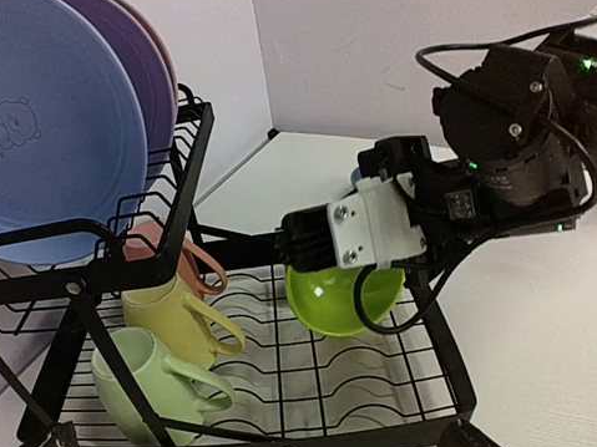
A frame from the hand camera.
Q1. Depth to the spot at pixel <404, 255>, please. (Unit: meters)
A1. 0.254 meters

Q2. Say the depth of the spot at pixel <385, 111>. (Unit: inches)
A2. 34.9 inches

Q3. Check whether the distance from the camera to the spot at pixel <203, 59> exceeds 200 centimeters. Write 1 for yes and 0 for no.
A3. 0

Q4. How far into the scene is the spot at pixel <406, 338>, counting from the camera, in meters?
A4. 0.448 meters

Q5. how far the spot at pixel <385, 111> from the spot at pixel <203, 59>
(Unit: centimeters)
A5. 39.6 centimeters

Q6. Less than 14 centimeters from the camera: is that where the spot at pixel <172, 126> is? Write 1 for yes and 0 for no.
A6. 0

